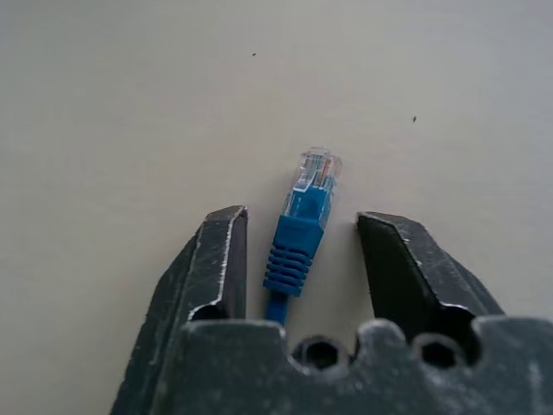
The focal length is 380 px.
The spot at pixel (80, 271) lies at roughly 10.6 cm from the camera.
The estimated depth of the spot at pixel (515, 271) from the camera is 10.4 cm.
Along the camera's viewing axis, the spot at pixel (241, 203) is 11.1 cm out.
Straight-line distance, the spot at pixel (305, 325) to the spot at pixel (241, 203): 3.9 cm.
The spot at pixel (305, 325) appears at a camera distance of 9.9 cm.
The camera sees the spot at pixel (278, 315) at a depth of 10.2 cm.
